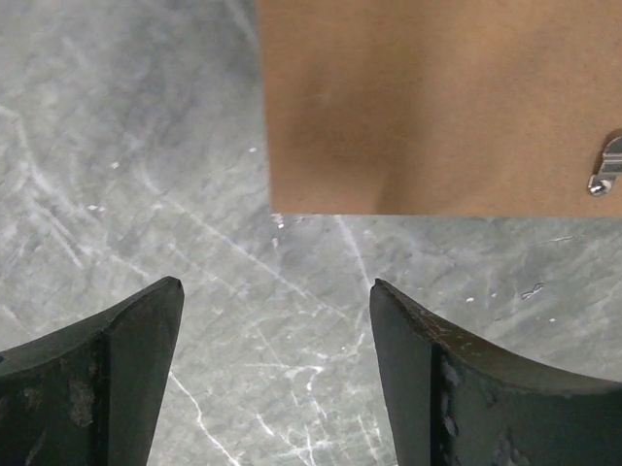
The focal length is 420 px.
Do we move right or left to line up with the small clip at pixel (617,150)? right
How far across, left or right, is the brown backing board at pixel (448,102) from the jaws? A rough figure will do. right by 5 cm
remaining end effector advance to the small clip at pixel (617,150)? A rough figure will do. approx. 2 cm
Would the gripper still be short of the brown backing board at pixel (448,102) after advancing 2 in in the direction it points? no
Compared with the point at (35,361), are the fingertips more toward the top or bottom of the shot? top
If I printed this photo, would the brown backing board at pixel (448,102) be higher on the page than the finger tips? yes
